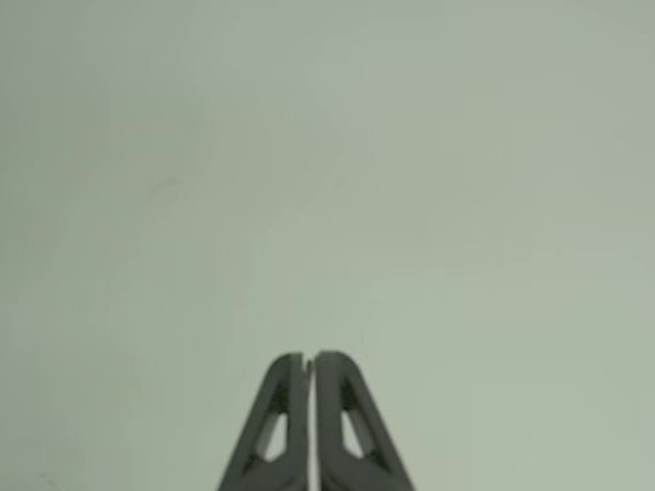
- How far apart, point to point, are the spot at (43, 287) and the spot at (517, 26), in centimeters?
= 48.7
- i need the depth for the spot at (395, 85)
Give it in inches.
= 22.6
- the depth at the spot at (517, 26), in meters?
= 0.562
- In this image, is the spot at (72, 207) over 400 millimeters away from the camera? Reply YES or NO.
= YES
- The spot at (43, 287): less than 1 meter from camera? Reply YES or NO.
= YES
